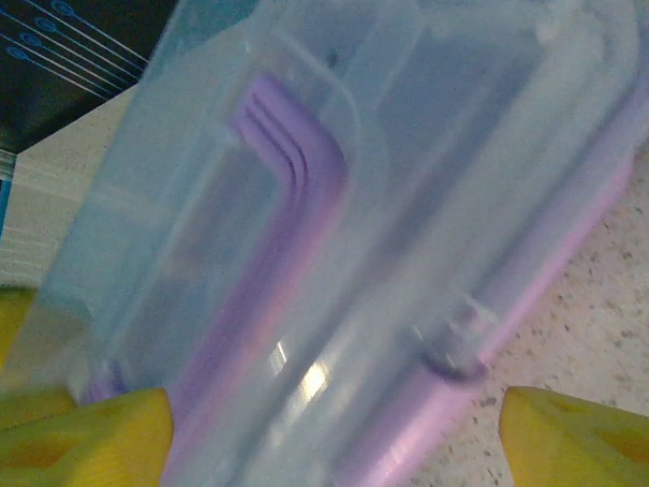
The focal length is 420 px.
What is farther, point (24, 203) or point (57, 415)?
point (24, 203)

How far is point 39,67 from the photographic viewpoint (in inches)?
18.45

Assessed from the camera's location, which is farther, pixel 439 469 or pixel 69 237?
pixel 69 237

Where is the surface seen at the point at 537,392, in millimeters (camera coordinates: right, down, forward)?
(43, 30, 83)

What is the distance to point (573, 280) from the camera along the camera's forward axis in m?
0.172

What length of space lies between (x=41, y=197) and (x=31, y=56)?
0.189 m

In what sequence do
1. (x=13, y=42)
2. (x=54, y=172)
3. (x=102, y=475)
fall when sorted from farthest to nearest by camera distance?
(x=54, y=172)
(x=13, y=42)
(x=102, y=475)

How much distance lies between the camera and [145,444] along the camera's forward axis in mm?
82

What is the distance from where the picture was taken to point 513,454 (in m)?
0.087

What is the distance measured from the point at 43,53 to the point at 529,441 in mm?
552

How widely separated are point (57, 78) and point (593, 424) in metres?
0.591

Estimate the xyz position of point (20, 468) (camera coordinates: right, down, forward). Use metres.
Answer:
(-0.046, 0.034, 0.063)

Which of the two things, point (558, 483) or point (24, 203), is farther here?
point (24, 203)

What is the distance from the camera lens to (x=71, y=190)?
0.503 meters

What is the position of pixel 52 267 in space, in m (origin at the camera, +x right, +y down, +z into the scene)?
(-0.321, 0.029, 0.493)

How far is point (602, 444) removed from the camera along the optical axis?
2.50 inches

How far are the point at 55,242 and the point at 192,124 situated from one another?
0.889ft

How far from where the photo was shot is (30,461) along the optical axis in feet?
0.232

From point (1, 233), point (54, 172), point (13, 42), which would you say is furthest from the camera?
point (1, 233)

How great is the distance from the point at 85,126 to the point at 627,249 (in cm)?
56.5

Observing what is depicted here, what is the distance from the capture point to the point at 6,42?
433 mm

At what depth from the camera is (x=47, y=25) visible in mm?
406

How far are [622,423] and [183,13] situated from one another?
17.07 inches
